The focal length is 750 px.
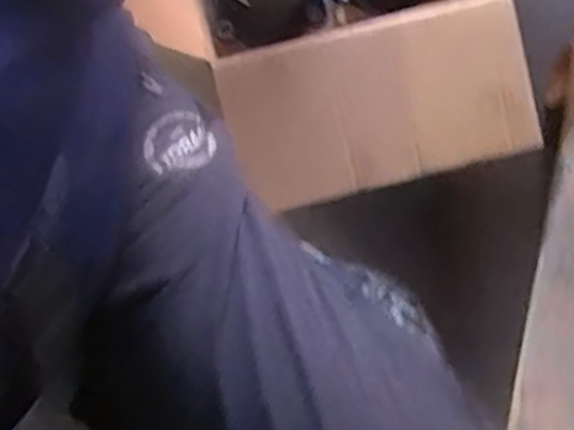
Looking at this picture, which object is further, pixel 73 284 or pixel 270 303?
pixel 270 303

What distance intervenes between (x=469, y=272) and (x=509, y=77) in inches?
11.90

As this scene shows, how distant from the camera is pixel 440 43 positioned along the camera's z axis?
2.092 feet

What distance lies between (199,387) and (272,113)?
325 millimetres

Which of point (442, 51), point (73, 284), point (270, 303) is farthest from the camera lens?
point (442, 51)

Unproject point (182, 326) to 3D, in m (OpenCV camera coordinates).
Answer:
(-0.051, 0.053, 0.375)

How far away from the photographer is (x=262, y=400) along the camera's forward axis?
0.361m

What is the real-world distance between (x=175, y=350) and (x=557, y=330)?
465mm

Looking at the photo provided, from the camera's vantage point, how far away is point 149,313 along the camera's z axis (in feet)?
1.241

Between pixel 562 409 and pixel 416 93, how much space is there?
0.321m

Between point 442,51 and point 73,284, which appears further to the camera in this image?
point 442,51

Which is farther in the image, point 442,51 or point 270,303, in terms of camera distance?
point 442,51

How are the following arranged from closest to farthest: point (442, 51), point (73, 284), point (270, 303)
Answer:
point (73, 284) < point (270, 303) < point (442, 51)

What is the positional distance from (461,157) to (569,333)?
0.208 m

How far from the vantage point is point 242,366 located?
1.204 feet

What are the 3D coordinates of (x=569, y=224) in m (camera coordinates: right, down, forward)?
(0.274, 0.008, 0.730)

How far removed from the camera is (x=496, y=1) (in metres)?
0.635

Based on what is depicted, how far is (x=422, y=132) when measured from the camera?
25.60 inches

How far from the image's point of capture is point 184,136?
16.40 inches

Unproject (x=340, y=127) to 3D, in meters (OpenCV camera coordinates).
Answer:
(0.047, -0.077, 0.650)

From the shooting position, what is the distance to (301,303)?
38.6 cm

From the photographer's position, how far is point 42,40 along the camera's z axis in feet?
0.723

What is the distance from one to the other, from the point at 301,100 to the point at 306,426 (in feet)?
1.141
